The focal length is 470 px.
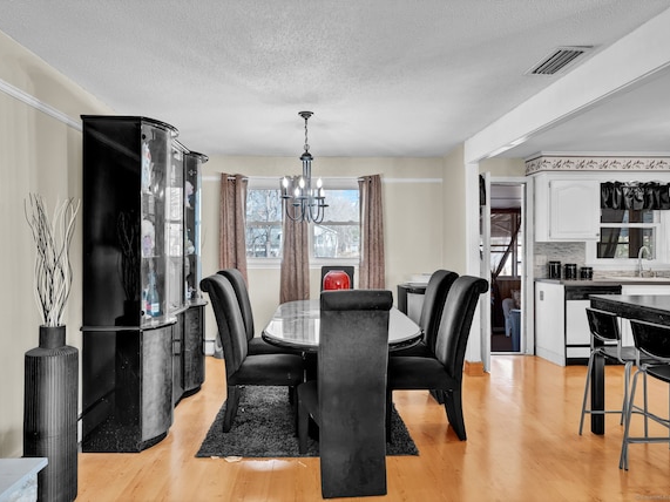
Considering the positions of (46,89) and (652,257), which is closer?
(46,89)

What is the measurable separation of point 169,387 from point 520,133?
129 inches

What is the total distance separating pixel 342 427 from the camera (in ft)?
7.97

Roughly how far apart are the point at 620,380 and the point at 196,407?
4080mm

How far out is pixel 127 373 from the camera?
2939 mm

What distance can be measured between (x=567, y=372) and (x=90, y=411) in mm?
4530

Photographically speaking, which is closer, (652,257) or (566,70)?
(566,70)

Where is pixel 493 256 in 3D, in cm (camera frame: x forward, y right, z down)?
(804, 269, 9)

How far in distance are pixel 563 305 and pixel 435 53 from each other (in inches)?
142

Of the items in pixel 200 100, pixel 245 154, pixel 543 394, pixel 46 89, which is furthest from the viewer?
pixel 245 154

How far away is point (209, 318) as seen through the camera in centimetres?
572

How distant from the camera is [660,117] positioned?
4167 mm

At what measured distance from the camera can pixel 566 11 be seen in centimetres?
227

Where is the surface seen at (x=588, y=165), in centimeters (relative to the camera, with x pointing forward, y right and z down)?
(568, 303, -102)

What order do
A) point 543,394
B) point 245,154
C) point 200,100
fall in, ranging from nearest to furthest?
point 200,100 → point 543,394 → point 245,154

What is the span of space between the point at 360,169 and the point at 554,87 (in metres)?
2.87

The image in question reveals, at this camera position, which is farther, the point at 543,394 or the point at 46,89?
the point at 543,394

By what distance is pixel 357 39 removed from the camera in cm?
255

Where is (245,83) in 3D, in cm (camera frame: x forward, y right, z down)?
(323, -62, -116)

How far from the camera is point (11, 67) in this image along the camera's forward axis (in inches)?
97.9

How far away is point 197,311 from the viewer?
415cm

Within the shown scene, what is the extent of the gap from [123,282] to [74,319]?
46 cm

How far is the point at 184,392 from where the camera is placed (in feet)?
13.3
